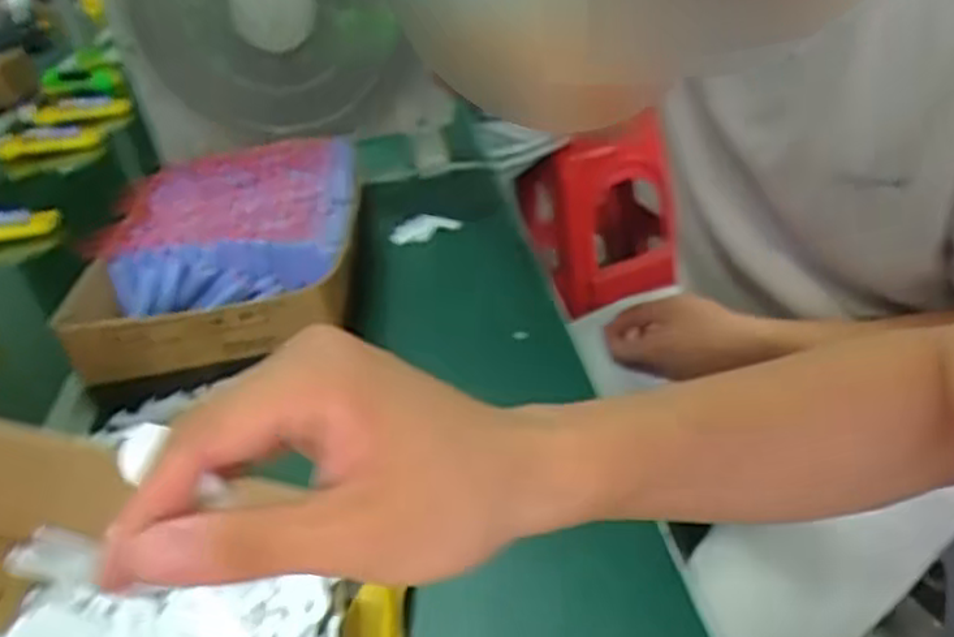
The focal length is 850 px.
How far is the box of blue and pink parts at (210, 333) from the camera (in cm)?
82.2
